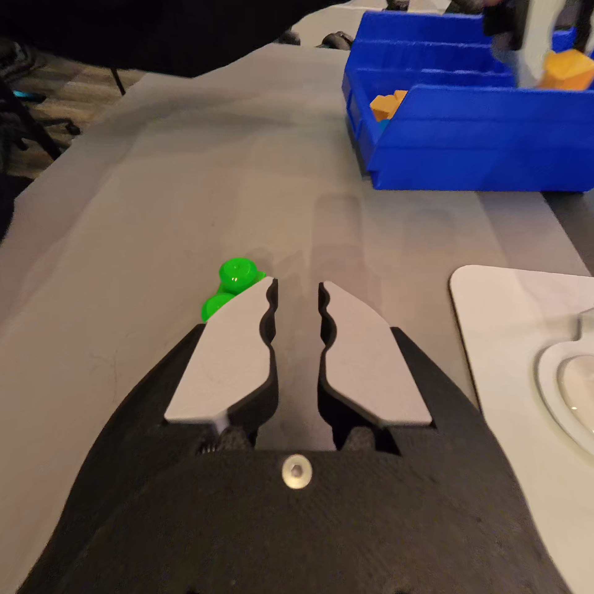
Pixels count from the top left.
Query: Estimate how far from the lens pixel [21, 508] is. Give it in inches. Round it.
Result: About 5 in.
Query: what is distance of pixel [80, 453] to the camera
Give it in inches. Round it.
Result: About 6 in.
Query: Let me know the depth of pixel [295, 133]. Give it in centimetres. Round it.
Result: About 35 cm.
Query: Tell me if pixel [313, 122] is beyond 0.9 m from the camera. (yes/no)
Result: No.
